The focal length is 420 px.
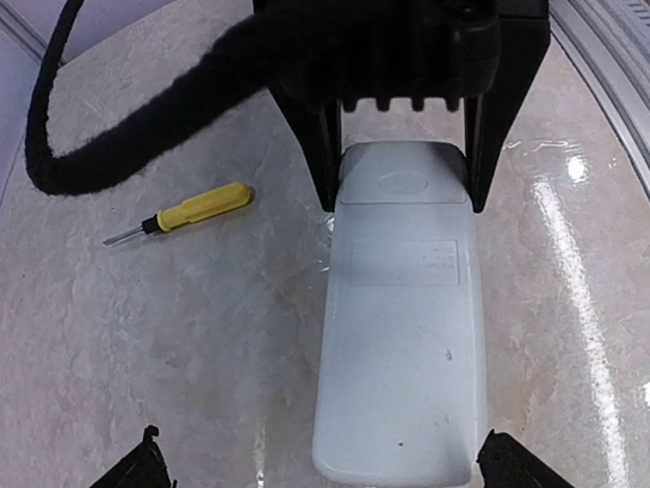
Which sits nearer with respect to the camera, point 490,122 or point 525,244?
point 490,122

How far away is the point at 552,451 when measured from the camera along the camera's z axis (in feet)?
0.63

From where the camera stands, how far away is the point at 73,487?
0.27 m

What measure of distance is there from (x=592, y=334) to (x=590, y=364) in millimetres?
18

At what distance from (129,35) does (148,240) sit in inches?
15.89

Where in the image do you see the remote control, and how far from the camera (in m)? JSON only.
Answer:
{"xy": [401, 326], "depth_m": 0.133}

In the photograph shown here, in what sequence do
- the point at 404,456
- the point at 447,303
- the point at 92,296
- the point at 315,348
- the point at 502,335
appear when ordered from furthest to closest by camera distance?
the point at 92,296 > the point at 315,348 > the point at 502,335 > the point at 447,303 > the point at 404,456

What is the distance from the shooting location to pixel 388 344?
131 millimetres

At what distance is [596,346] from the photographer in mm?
206

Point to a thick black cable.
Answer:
[88,172]

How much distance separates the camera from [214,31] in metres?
0.46

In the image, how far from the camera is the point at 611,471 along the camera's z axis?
0.17 metres

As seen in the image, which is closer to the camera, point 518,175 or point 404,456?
point 404,456

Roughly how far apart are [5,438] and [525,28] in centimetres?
51.4

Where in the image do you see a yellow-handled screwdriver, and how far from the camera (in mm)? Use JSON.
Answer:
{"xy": [192, 209], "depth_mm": 322}

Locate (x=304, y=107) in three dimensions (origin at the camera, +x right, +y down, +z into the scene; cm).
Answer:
(-0.7, -4.6, 13.8)

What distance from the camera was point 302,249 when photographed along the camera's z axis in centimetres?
29.3

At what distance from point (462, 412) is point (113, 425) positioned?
0.28 metres

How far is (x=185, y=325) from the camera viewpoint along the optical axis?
298mm

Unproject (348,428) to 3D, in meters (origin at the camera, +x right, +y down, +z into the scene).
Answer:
(0.007, 0.056, 0.119)
